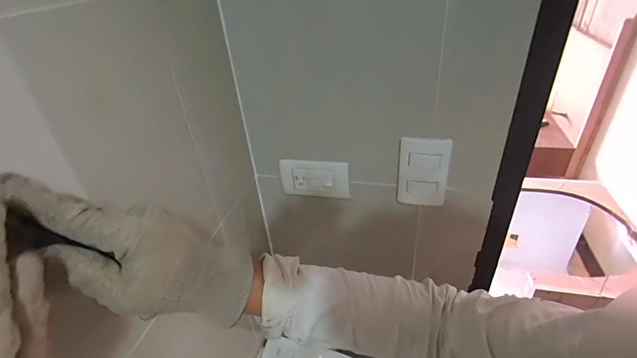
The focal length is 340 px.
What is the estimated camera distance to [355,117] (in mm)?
492

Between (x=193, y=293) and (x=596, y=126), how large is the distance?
5.110ft

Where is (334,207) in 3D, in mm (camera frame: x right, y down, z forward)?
(29, 52, 614)

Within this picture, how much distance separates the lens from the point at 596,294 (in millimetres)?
975

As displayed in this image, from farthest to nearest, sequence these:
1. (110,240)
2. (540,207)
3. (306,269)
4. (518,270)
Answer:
(518,270) → (540,207) → (306,269) → (110,240)

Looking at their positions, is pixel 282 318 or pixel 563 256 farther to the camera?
pixel 563 256

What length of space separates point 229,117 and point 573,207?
1428 millimetres

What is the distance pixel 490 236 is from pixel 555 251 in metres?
1.30

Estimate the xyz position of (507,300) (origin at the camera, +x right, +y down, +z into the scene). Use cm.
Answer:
(17.3, 11.1, 31.1)

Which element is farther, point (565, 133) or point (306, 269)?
point (565, 133)

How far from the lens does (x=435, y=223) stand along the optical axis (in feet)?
1.87

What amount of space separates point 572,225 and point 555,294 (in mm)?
573

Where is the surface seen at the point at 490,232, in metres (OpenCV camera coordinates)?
(0.292, 0.091, 0.578)

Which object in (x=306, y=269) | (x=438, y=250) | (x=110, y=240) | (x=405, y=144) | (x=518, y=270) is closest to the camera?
(x=110, y=240)

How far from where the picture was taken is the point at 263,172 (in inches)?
23.11

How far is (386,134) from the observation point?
19.08 inches

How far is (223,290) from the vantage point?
0.28 metres

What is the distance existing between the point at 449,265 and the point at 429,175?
0.21m

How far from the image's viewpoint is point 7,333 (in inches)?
6.57

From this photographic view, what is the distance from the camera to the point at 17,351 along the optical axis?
0.17m

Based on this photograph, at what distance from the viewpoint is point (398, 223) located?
60.4cm

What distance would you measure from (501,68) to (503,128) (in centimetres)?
17.8

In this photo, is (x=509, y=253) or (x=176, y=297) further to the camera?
(x=509, y=253)
